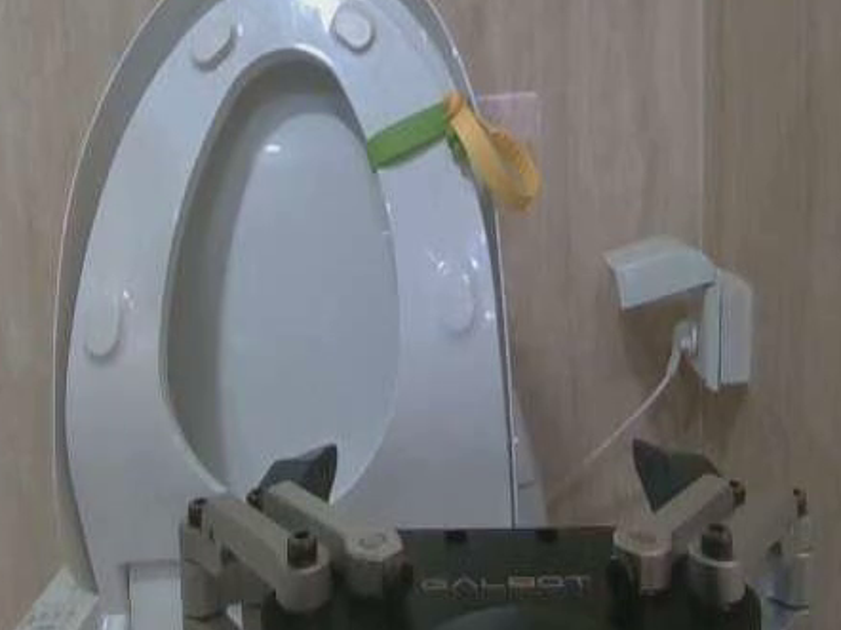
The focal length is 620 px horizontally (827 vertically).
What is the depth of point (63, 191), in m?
0.82
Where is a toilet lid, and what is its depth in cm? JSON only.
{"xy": [271, 297], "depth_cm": 55.2}
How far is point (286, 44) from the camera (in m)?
0.55
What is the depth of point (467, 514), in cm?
45.9
